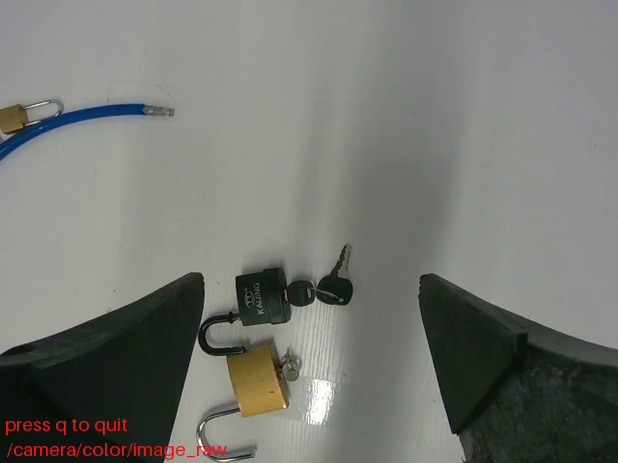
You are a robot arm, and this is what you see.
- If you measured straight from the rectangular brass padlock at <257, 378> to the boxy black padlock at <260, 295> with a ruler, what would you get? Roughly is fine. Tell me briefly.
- Just about 9 cm.
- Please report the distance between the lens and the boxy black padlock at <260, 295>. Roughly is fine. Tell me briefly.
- Depth: 38 cm.
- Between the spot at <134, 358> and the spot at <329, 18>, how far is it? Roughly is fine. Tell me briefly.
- Around 42 cm.
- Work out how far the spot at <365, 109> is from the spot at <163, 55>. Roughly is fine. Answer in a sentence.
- The distance is about 24 cm.
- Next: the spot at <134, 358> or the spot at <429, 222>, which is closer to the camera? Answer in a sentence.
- I'd say the spot at <134, 358>.
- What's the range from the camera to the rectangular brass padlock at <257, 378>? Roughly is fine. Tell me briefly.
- Somewhere near 38 cm.
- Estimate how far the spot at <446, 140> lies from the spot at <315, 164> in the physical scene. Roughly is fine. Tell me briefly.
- Best guess: 14 cm.
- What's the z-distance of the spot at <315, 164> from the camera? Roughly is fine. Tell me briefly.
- Looks like 41 cm.
